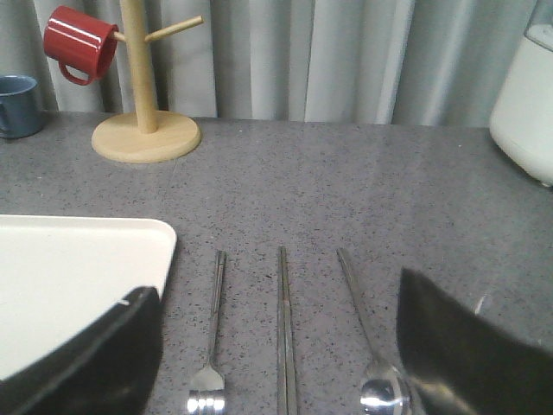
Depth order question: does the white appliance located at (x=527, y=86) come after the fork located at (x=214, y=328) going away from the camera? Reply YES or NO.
YES
